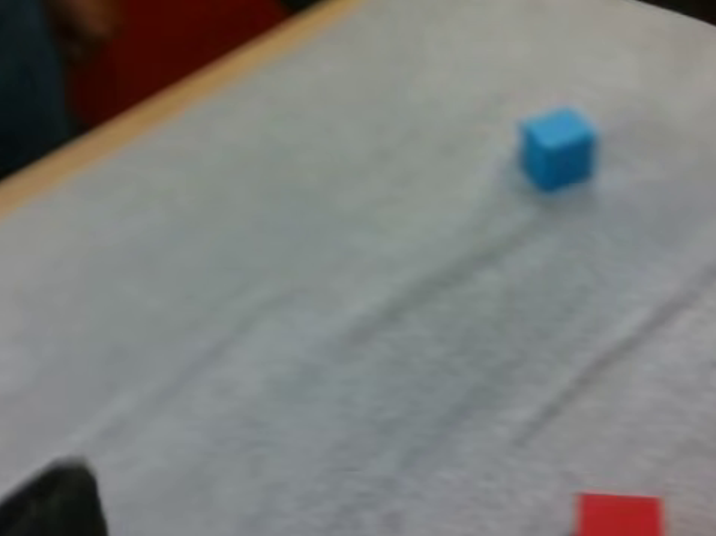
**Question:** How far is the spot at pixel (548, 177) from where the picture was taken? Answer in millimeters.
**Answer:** About 595mm.

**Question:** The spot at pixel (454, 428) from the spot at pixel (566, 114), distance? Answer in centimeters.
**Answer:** About 24.4cm.

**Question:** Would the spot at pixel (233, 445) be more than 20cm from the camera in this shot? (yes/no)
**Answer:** Yes.

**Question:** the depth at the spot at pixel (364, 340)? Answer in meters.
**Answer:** About 0.534m.

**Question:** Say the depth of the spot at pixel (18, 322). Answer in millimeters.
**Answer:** About 595mm.

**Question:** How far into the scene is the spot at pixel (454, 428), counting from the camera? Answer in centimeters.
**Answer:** About 47.9cm.

